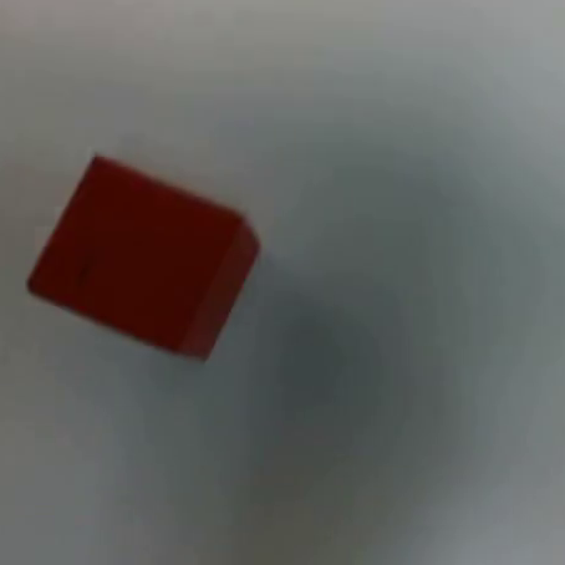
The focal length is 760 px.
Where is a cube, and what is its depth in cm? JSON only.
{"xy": [138, 258], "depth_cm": 23.6}
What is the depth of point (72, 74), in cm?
30.2
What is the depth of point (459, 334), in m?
0.292
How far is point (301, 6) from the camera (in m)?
0.315
